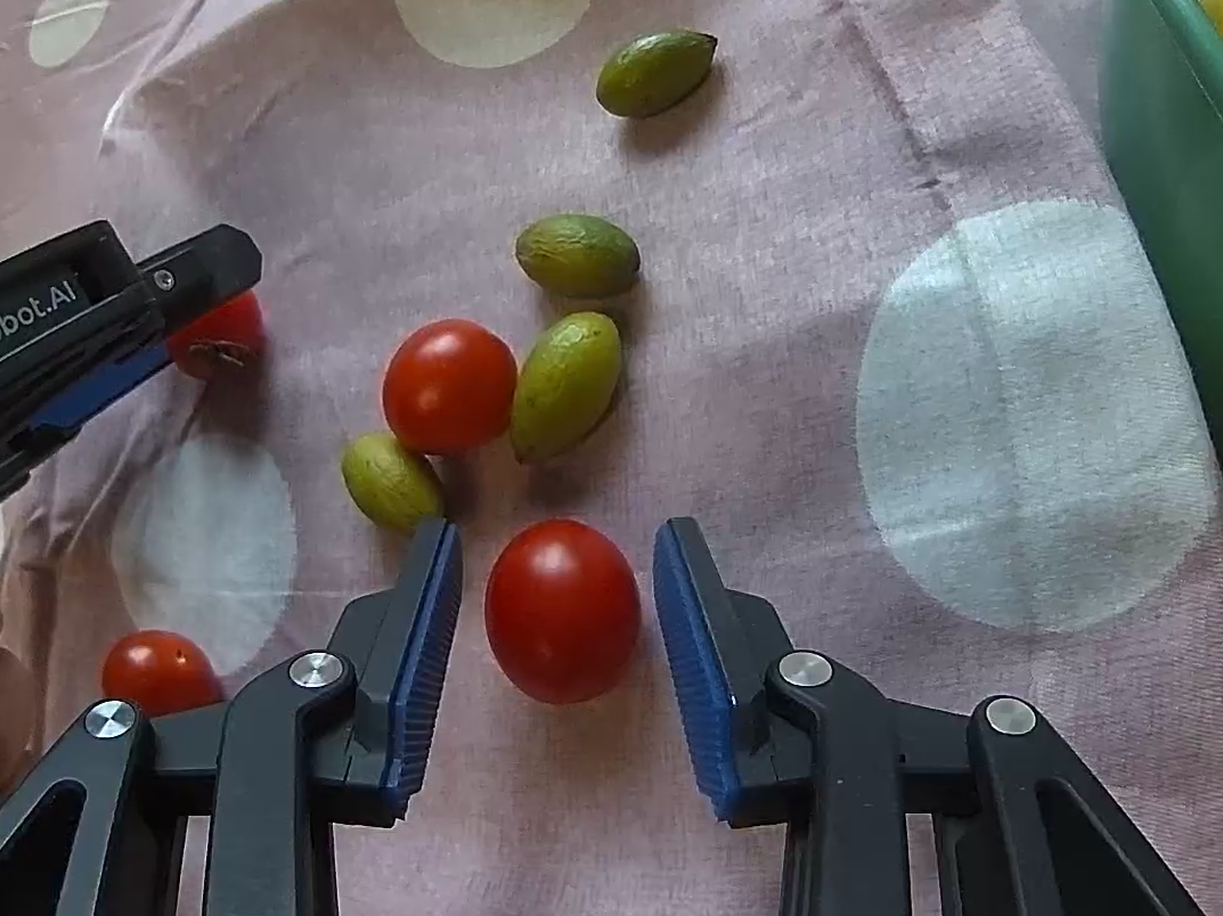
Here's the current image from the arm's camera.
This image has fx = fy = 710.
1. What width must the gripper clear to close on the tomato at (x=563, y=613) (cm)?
2.6
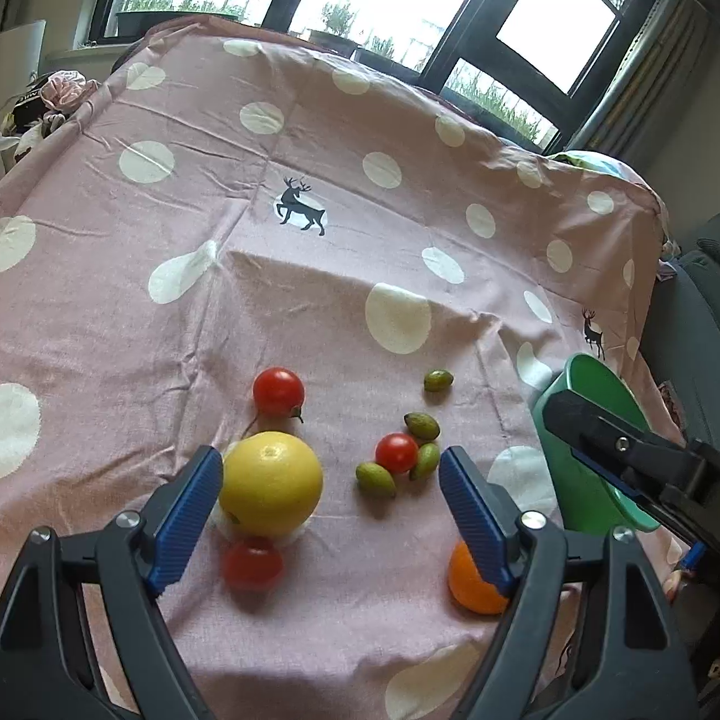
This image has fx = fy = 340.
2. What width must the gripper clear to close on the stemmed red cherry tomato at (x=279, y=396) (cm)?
3.2
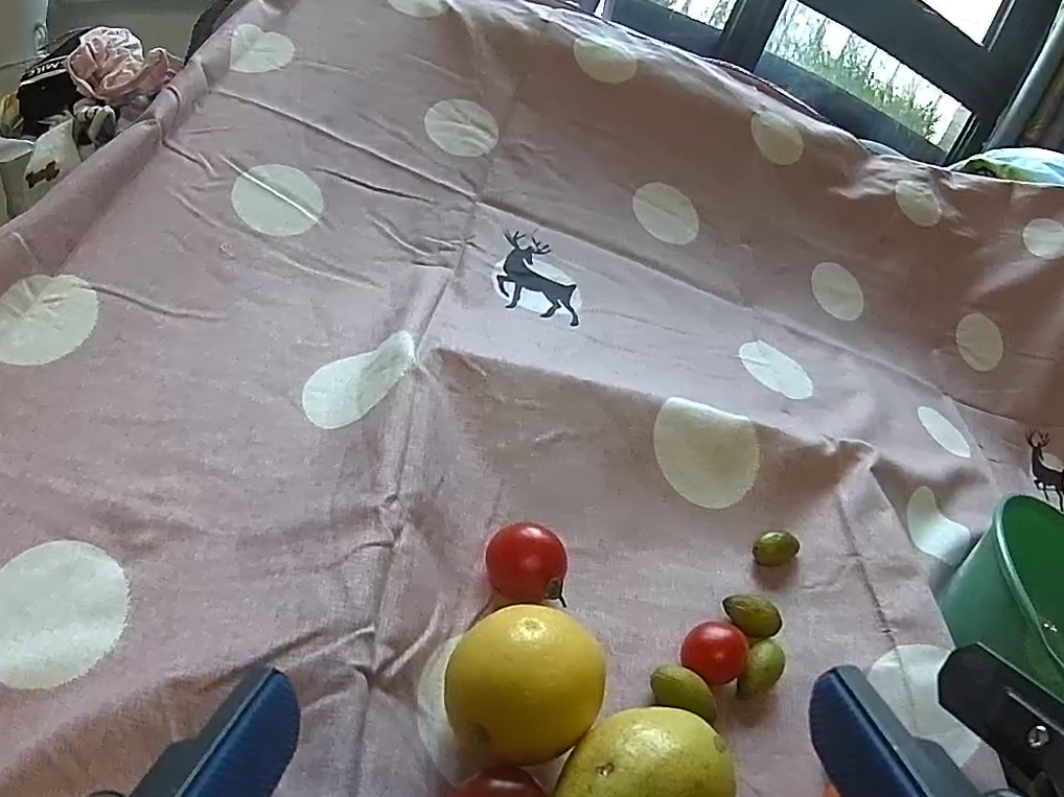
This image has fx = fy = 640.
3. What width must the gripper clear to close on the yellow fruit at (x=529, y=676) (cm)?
5.0
